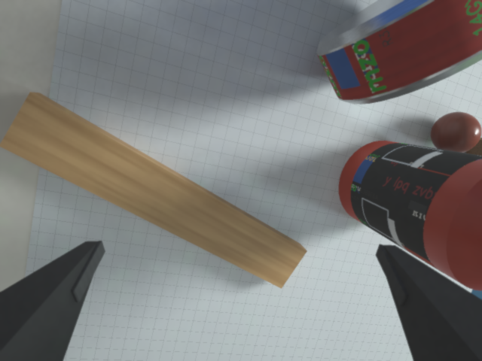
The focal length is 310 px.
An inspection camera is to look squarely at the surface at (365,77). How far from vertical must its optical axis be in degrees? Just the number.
69
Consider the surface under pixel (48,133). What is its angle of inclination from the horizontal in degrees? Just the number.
0
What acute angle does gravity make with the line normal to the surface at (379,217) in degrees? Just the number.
90
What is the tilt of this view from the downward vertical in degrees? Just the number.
19
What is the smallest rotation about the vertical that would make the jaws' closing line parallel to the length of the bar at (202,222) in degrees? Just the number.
33
